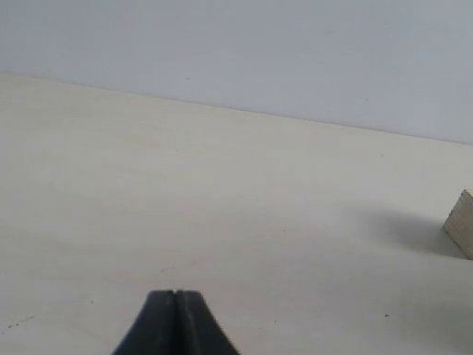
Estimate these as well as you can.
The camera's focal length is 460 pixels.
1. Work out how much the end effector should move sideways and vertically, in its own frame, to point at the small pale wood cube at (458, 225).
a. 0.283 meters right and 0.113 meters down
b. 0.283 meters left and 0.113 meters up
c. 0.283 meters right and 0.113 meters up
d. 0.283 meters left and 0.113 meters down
a
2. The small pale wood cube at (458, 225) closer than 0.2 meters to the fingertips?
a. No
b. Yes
a
